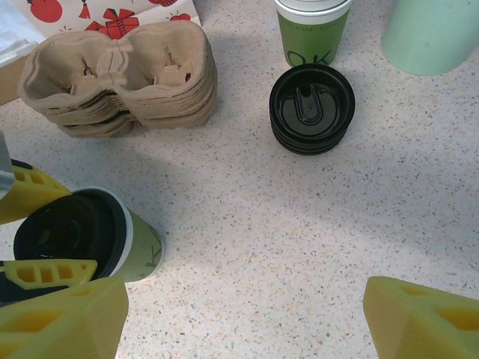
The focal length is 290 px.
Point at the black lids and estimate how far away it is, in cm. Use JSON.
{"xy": [312, 108], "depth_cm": 32.6}
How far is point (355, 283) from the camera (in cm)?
29.5
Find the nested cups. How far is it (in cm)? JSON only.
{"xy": [313, 30], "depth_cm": 31.0}
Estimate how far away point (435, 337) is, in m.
0.060
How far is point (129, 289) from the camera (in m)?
0.332
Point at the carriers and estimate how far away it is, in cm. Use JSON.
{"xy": [123, 78], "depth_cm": 31.9}
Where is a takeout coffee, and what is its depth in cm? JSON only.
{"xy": [138, 250], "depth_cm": 26.1}
